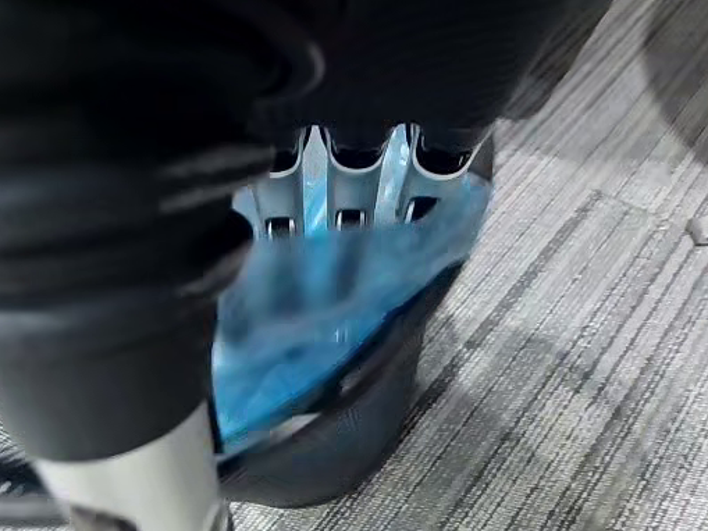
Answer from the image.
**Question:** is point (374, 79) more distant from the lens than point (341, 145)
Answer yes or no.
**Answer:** No

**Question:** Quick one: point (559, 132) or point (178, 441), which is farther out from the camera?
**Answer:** Point (559, 132)

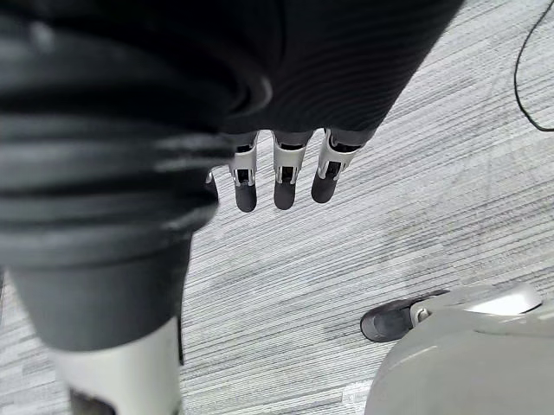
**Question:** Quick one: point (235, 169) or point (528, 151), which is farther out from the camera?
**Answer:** Point (528, 151)

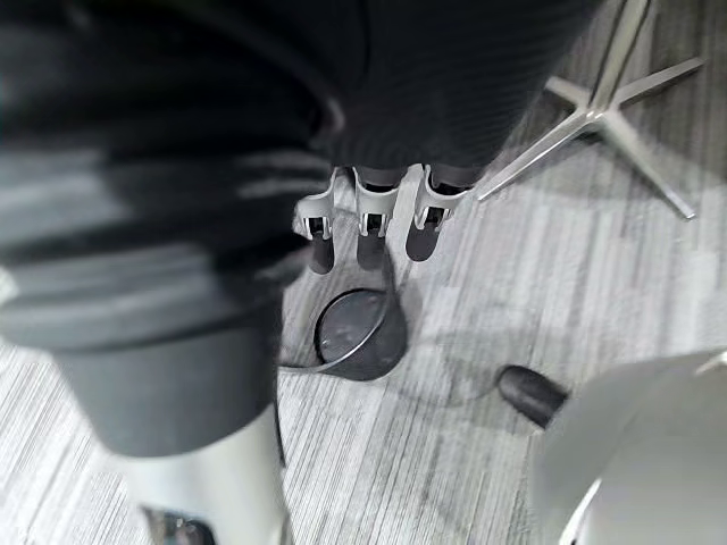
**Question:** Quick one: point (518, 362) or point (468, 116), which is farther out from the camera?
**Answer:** Point (518, 362)

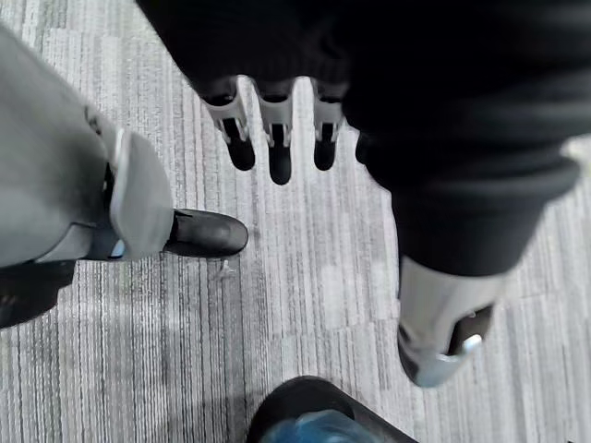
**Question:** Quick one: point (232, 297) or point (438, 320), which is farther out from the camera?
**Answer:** Point (232, 297)

